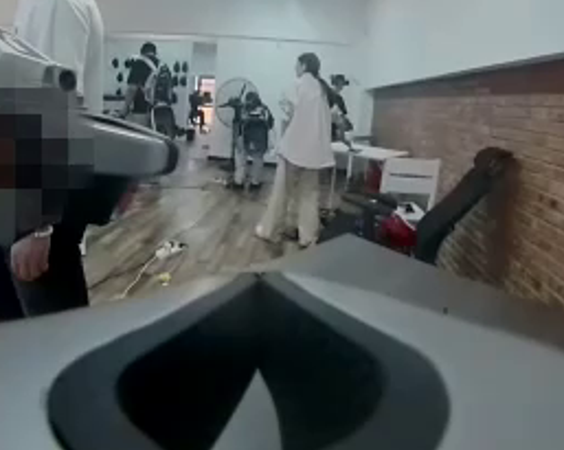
Need the farther of the point at <446, 34> and the point at <481, 1> from the camera.
The point at <446, 34>
hey which is further back, the point at <264, 82> or the point at <461, 137>
The point at <264, 82>
Do you think the point at <222, 47> or the point at <479, 205> is closer to the camera?
The point at <479, 205>
how far away is the point at <398, 172> from the camera in this shot
In meters, please.
2.20 m
